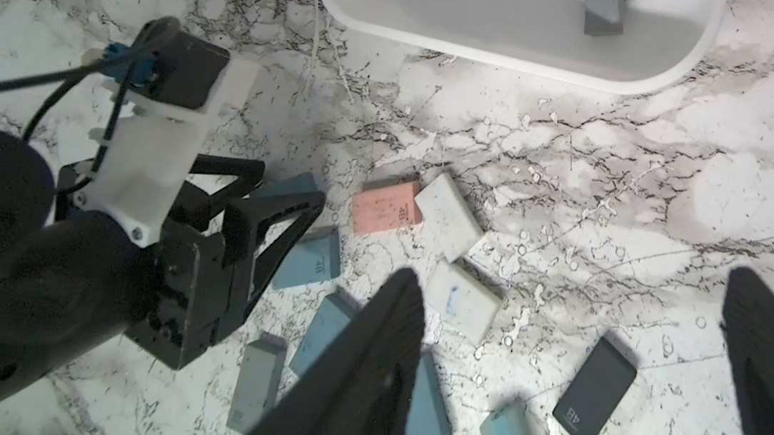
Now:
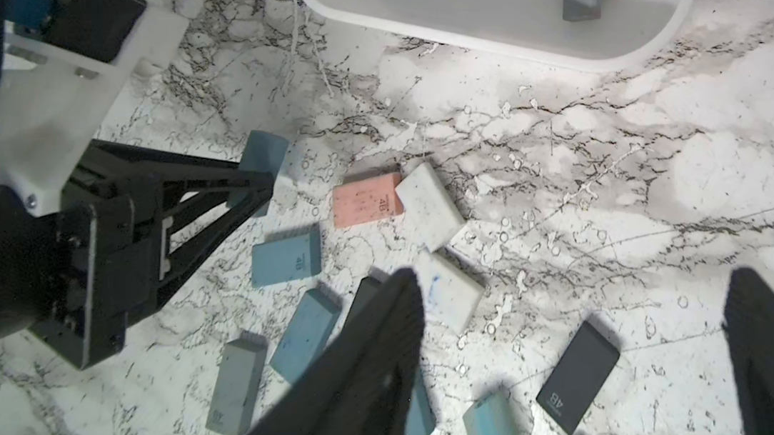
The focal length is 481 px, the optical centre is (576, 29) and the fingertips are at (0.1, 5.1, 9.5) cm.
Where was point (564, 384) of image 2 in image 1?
[579, 398]
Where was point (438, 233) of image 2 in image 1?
[456, 243]
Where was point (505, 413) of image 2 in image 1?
[522, 425]
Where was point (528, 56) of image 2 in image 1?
[549, 74]
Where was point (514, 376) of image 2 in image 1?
[530, 388]
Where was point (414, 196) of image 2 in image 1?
[433, 206]
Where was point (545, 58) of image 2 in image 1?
[566, 77]
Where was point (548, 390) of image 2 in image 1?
[565, 404]
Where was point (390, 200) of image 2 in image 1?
[410, 209]
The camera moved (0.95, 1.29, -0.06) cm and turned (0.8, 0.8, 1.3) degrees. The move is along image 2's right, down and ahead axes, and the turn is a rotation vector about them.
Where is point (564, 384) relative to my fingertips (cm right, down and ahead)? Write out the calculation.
Match in image 1: (579, 398)
Lens distortion: small
With the camera's turn undone = (579, 398) rotated by (-0.8, -0.8, -1.3) degrees = (581, 409)
Parallax in y = 409 - 384 = 25 px
Pixels from centre = 409 - 29 = 380 px
Depth = (focal length · move down - pixels from centre · move ahead) / parallax = (481 · 1.29 - 380 · (-0.06)) / 25 = (620.49 - (-22.8)) / 25 = 643.29 / 25 = 25.7 cm
Right of the camera ≈ -0.6 cm
Down from the camera ≈ 17.7 cm
Offset = (right, down, depth) - fingertips = (-0.6, 17.7, 25.7) - (0.1, 5.1, 9.5) = (-0.7, 12.6, 16.2) cm
Would closing now pinch that exact spot? no
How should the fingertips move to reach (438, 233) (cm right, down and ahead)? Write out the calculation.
Match in image 1: (456, 243)
Lens distortion: small
With the camera's turn undone = (456, 243) rotated by (-0.8, -0.8, -1.3) degrees = (453, 255)
Parallax in y = 255 - 233 = 22 px
Pixels from centre = 255 - 29 = 226 px
Depth = (focal length · move down - pixels from centre · move ahead) / parallax = (481 · 1.29 - 226 · (-0.06)) / 22 = (620.49 - (-13.56)) / 22 = 634.05 / 22 = 28.8 cm
Right of the camera ≈ -8.3 cm
Down from the camera ≈ 11.4 cm
Offset = (right, down, depth) - fingertips = (-8.3, 11.4, 28.8) - (0.1, 5.1, 9.5) = (-8.4, 6.3, 19.3) cm
Would closing now pinch that exact spot? no
